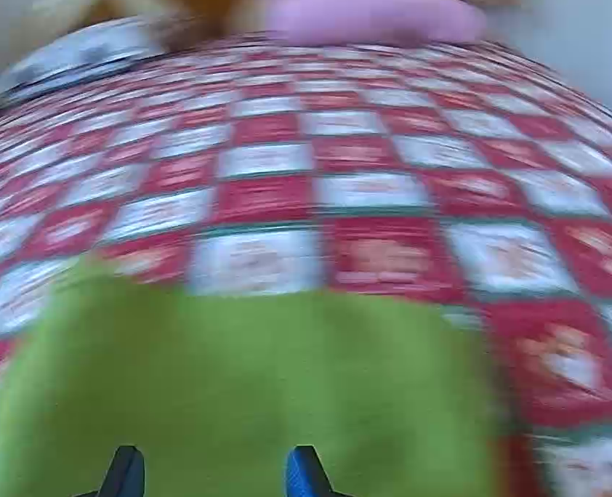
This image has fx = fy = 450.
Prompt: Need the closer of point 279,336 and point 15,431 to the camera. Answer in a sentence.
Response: Looking at point 279,336 and point 15,431, the camera sits closer to point 15,431.

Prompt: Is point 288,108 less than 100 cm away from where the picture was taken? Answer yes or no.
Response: yes

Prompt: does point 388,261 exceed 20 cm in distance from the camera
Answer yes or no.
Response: yes

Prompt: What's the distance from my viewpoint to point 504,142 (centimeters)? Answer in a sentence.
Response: From the viewpoint of this photo, point 504,142 is 48.6 cm away.

